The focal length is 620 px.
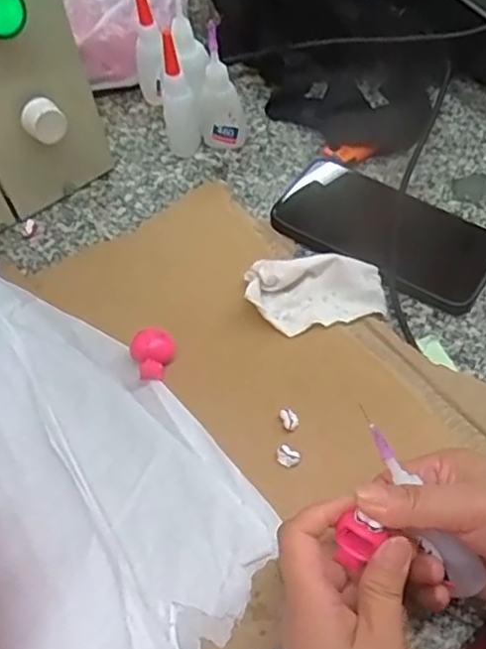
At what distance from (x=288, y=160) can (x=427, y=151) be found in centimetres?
11.7

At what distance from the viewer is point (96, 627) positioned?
30.7 cm

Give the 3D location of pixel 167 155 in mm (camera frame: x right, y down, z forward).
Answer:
(-57, -133, 541)

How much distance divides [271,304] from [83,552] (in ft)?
0.649

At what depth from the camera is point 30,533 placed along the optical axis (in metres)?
0.342

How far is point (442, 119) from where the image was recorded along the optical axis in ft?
1.810

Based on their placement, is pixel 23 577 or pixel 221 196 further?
pixel 221 196

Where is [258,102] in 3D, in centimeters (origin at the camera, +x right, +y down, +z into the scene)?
(1.8, -18.9, 57.9)

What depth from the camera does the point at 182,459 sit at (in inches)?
14.30

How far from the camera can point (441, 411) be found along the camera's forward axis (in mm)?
379

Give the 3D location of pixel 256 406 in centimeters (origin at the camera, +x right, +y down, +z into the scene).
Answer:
(1.0, 5.2, 38.3)

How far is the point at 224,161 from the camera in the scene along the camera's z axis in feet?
1.754

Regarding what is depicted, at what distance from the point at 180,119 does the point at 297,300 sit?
0.612 feet

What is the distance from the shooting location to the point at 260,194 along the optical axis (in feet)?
1.667

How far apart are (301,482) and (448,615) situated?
0.362 ft

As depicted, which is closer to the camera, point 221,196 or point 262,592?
point 262,592

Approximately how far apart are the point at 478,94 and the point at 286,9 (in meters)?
0.185

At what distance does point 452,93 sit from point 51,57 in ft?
1.104

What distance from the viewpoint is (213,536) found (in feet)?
1.092

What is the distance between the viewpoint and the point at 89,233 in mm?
497
